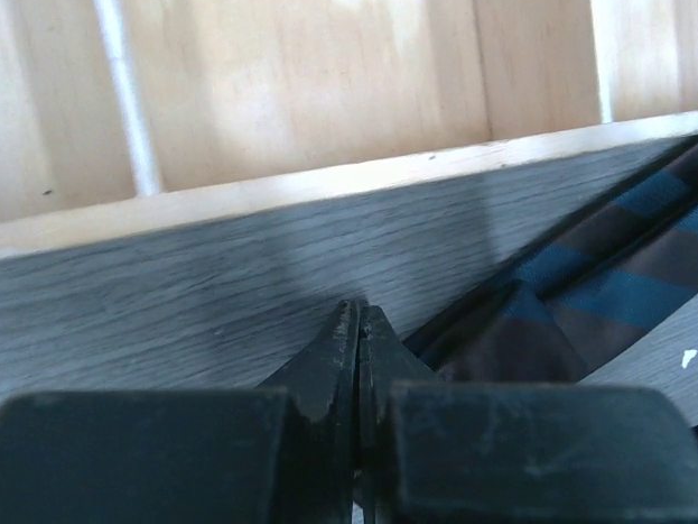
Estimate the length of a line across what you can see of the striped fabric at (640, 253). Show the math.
True span ~ 5.1 cm
Edges: (606, 203), (678, 308)
Span in the image = sqrt((678 - 606)**2 + (308 - 203)**2) = 127 px
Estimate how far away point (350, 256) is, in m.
0.151
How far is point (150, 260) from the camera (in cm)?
13.0
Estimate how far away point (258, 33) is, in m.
0.132
